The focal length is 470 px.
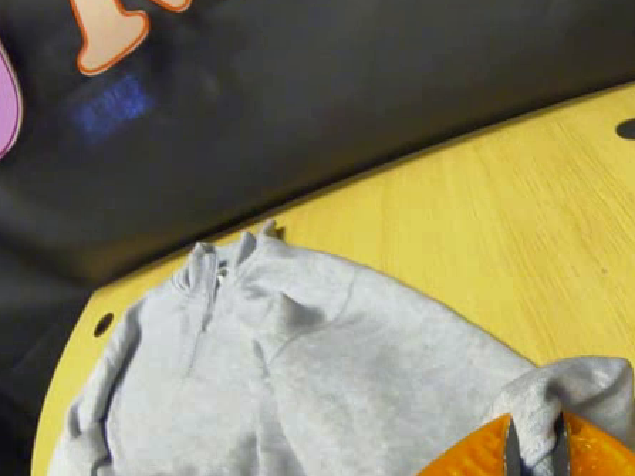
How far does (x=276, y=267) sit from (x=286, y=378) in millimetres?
186

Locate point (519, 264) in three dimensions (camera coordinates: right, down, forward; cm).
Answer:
(16.8, 2.7, 35.6)

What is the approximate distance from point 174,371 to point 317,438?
10.40 inches

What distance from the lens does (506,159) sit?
1.654 ft

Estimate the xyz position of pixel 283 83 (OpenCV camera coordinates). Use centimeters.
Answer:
(-6.1, -22.4, 58.2)

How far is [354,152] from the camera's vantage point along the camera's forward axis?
2.072ft

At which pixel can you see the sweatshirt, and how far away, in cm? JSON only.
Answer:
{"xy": [266, 391], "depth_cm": 37.9}

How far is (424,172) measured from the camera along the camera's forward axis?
0.579 metres

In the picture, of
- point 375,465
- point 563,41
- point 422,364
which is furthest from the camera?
point 563,41

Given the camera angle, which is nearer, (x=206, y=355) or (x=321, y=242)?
(x=206, y=355)

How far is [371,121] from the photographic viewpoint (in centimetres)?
59.7

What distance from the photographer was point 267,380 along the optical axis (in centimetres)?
38.5

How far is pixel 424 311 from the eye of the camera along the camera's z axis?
1.151 feet

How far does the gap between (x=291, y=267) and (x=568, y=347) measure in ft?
1.013

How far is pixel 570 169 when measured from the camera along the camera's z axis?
42.3 cm

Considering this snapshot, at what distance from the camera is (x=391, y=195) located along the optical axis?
1.883ft

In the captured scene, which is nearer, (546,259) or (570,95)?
(546,259)

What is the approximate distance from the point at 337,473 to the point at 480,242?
0.267 metres
